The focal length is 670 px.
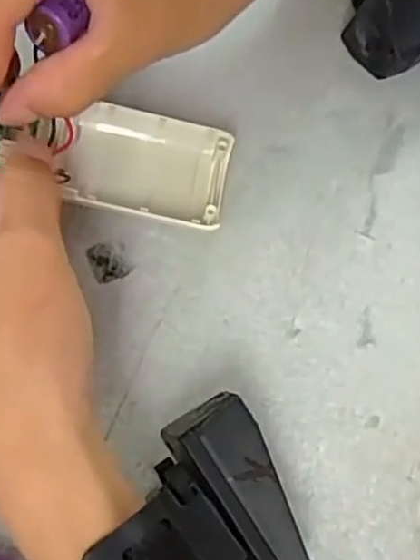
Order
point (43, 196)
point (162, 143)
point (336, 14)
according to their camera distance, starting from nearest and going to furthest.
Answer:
point (43, 196)
point (162, 143)
point (336, 14)

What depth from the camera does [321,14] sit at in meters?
0.302

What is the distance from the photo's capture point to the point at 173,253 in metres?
0.274

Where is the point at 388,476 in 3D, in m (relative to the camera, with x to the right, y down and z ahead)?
(0.068, 0.075, 0.253)

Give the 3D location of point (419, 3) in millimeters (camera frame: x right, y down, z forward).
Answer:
(80, -105, 270)

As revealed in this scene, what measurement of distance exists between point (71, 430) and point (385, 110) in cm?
19.6

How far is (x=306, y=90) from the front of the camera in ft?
0.967

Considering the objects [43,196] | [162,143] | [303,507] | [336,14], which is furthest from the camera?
[336,14]

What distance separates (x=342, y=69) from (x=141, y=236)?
0.370ft

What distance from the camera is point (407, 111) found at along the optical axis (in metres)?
0.295

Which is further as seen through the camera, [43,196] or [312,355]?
[312,355]

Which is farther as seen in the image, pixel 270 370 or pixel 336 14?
pixel 336 14

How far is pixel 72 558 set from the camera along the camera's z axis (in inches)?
6.92

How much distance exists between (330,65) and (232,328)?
0.122 meters

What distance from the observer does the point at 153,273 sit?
27.1 cm

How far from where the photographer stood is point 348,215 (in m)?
0.280

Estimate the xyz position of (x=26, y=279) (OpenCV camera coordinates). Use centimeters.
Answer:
(-5.3, 0.0, 19.3)

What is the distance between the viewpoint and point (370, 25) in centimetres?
27.0

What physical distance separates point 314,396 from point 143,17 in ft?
0.485

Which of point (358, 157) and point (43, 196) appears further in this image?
point (358, 157)

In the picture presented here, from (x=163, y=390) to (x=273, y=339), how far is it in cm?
4.8

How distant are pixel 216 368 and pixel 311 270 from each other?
5.5 cm

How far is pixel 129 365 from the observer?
0.848ft
